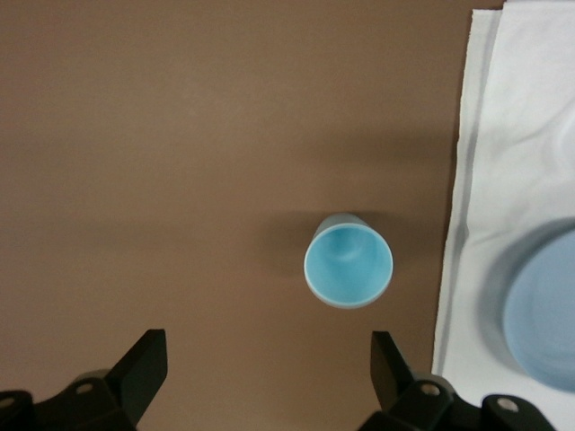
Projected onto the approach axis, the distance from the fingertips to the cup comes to 21.3 cm.
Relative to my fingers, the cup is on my right.
